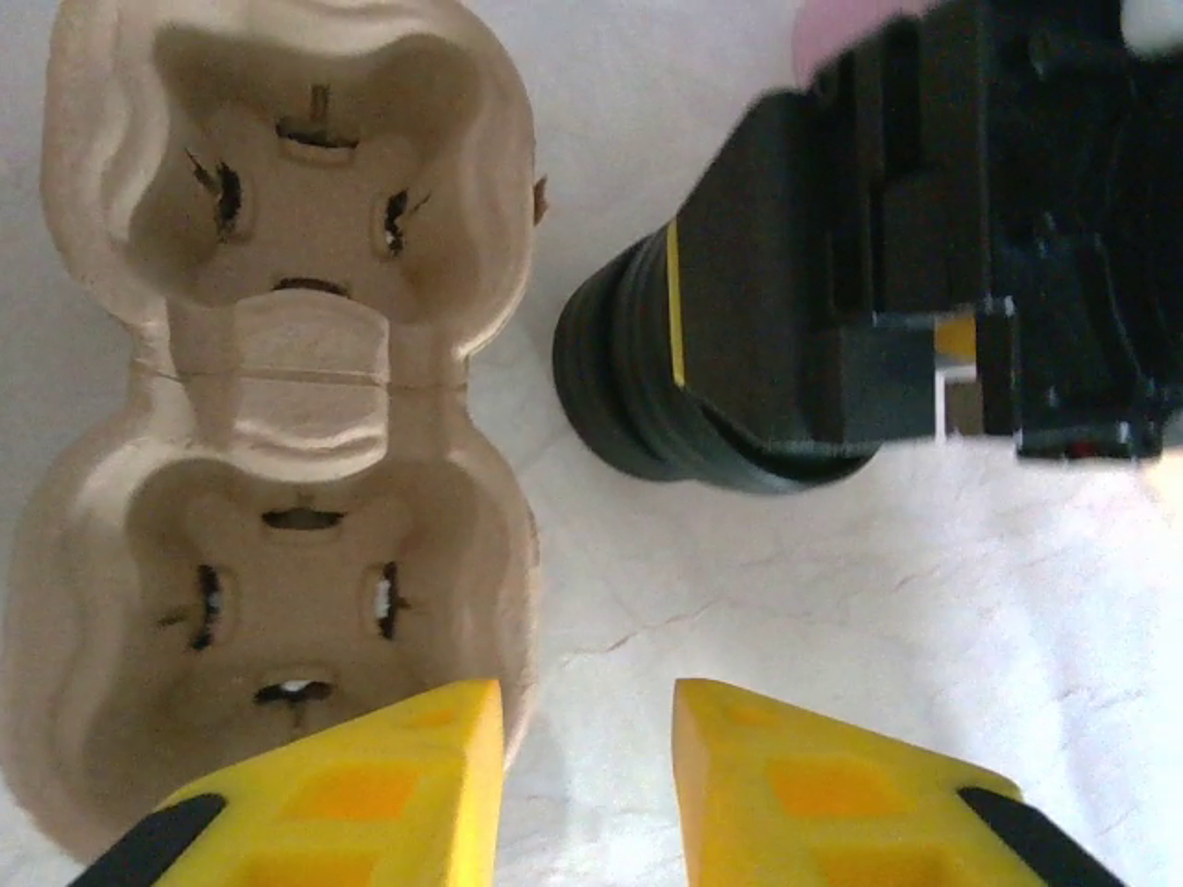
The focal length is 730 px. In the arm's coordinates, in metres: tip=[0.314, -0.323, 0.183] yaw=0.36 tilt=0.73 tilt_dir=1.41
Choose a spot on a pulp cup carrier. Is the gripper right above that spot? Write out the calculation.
Pulp cup carrier: at (278, 350)
Going straight down, the gripper lands at: (422, 645)
Gap right in the image ≈ -0.038 m
Gap up in the image ≈ 0.069 m
Image right, in the arm's axes = (cos(yaw), sin(yaw)) = (cos(0.36), sin(0.36)) = (0.936, 0.352)
Image up, in the arm's axes = (-sin(yaw), cos(yaw)) = (-0.352, 0.936)
Move = gap right * image right + gap up * image up = -0.038 * (0.936, 0.352) + 0.069 * (-0.352, 0.936) = (-0.060, 0.051) m
Target = tip + move = (0.314, -0.323) + (-0.060, 0.051) = (0.254, -0.272) m
Length of the move = sqrt((-0.060)^2 + 0.051^2) = 0.079 m
Lined up (within 0.02 m)? 0.079 >= 0.02, so no
